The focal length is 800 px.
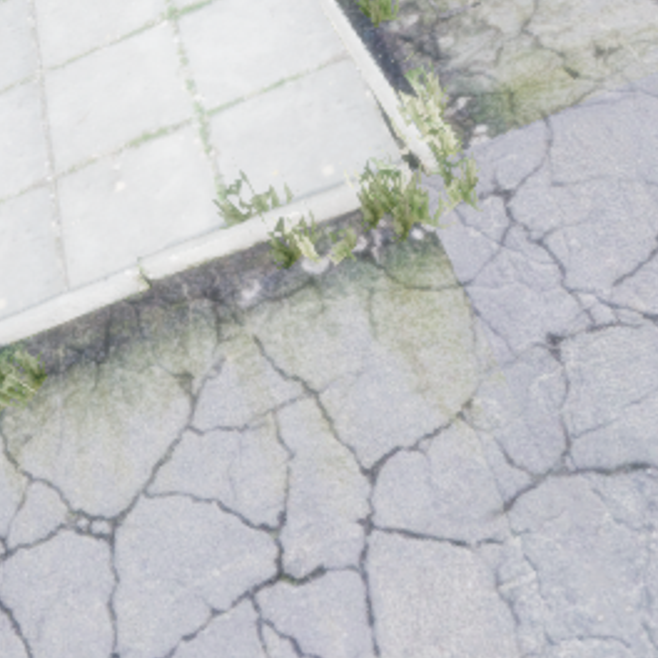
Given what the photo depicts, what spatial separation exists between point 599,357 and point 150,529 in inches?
83.8

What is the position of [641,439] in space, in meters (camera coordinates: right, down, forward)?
(1.26, 0.43, 3.30)

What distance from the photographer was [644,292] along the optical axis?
3569 millimetres

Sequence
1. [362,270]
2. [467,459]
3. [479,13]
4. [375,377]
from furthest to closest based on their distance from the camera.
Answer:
[479,13], [362,270], [375,377], [467,459]

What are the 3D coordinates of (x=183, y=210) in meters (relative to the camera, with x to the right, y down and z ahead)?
(-0.83, -0.68, 4.45)

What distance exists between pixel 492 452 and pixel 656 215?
1.37m

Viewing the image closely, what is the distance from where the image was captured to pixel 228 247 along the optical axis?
4.17 m

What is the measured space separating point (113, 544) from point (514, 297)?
215cm

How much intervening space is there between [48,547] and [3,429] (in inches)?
27.9

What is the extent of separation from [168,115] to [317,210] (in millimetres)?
1388

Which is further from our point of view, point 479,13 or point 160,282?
point 479,13

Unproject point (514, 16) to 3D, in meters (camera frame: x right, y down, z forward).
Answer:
(1.06, -1.80, 4.47)

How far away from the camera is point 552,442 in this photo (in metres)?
3.39

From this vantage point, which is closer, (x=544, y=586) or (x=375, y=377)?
(x=544, y=586)

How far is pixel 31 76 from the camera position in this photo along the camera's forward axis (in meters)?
5.33

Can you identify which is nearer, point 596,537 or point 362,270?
point 596,537

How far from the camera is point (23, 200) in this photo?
481 cm

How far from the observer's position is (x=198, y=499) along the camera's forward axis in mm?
3664

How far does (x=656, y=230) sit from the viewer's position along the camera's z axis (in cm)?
369

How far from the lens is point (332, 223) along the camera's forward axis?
415 cm

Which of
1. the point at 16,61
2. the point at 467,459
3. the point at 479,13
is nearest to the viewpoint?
the point at 467,459

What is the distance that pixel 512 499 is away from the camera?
3.33 m

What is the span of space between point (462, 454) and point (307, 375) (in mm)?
815
